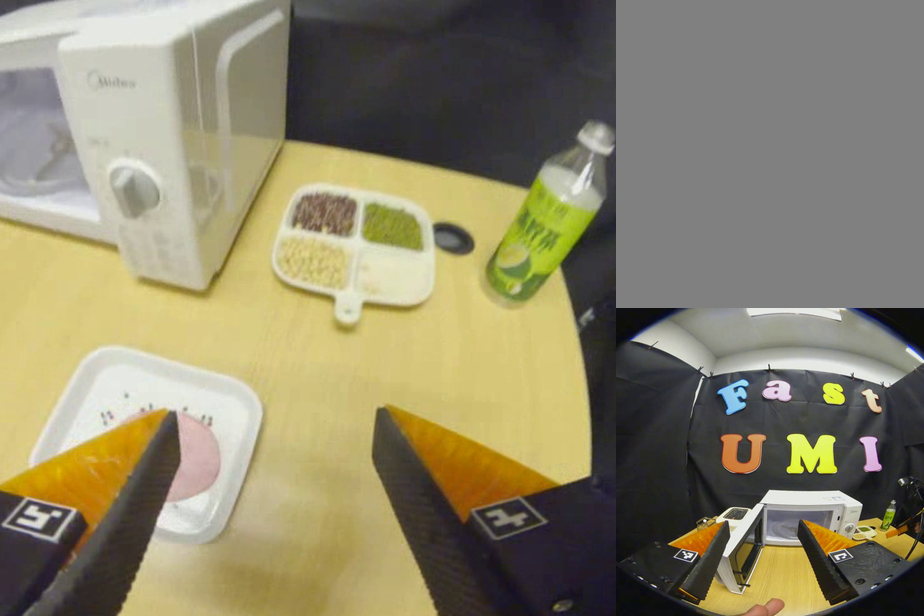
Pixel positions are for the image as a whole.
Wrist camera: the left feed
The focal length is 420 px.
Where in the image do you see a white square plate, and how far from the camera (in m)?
(127, 402), 0.275 m

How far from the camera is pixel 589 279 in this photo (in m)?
0.741

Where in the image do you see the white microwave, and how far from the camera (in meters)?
[158,124], 0.196 meters

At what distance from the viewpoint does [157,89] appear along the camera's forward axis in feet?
0.568

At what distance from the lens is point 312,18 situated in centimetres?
41.4

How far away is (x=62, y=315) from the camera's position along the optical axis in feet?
1.048

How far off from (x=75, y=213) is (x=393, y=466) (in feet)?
1.248

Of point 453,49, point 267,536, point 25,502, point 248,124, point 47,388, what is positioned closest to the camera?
point 25,502

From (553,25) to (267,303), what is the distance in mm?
566

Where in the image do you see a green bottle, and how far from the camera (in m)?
(544, 219), 0.284 m

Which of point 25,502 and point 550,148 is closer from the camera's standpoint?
point 25,502

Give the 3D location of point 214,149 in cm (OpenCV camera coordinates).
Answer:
(-6.3, -12.3, 25.4)

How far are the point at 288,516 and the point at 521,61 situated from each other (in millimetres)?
645

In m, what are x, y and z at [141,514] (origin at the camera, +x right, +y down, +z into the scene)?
(-0.044, 0.068, 0.094)

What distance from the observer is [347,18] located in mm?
407

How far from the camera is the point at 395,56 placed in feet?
1.462

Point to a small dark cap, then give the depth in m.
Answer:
(453,238), 0.433 m

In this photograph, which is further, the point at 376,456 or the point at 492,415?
the point at 492,415

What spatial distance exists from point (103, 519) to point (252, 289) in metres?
0.297

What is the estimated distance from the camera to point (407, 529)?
10.4 centimetres

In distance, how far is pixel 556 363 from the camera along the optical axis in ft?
1.109
